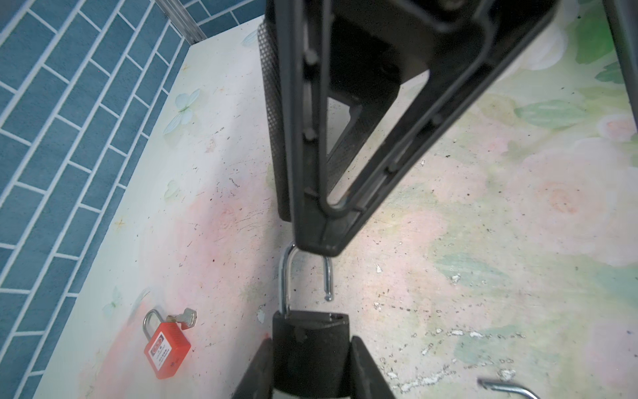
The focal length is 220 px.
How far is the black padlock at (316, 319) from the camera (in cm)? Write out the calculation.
Physical size: about 3.1 cm
Edge pixels: (273, 320), (348, 319)
Size in the image = sqrt((348 - 273)^2 + (320 - 319)^2) = 75 px
Depth = focal length * physical size / size in the image = 220 * 3.1 / 75 = 9.1 cm
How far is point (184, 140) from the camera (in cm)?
44.0
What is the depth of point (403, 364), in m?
0.184
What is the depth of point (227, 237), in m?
0.309
